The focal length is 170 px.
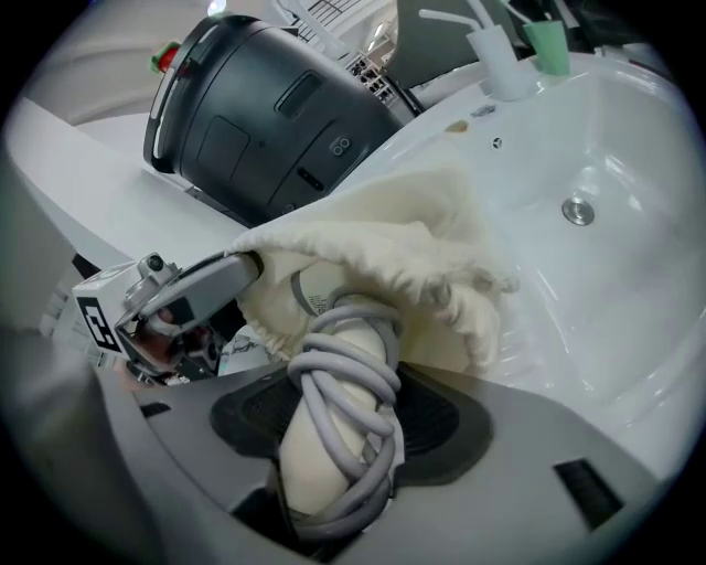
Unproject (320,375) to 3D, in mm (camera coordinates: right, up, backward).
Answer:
(-14, -43, -69)

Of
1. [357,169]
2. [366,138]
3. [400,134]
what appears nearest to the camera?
[400,134]

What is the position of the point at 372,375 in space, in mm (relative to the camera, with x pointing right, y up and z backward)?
(9, -43, -68)

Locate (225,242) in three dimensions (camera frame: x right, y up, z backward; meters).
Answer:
(-0.330, 0.099, -0.372)

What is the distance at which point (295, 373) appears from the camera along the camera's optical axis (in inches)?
2.90

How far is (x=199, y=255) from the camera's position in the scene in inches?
12.08

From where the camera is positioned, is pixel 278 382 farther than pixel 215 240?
No

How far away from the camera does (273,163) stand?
0.36 metres

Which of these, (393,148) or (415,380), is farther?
(393,148)

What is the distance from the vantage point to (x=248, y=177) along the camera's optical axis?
37.5 centimetres

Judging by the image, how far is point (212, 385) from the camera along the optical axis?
4.7 cm

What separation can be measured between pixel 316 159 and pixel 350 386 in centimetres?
47.4

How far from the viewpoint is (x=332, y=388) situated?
2.56 inches

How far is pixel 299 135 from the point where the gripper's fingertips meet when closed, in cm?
47.0

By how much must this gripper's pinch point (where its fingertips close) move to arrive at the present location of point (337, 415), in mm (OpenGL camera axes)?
(0, -9, 43)

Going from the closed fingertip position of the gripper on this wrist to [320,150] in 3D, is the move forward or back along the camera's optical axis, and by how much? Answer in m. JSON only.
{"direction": "forward", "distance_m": 0.246}

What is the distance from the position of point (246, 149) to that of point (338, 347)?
0.51m

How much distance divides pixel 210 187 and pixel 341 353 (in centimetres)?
61.0

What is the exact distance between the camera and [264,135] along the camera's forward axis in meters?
0.30

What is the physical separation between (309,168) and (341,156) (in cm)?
8.9

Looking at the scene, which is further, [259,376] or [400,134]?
[400,134]

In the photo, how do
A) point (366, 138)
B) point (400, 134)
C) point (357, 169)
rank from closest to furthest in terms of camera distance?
point (400, 134), point (357, 169), point (366, 138)

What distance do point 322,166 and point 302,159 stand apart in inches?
2.13

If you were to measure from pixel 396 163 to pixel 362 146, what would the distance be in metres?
0.20

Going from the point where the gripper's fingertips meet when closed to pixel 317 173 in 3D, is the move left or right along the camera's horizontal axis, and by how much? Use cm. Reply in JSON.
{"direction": "left", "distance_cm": 8.4}

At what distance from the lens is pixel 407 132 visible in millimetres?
228

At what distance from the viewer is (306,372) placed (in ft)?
0.24
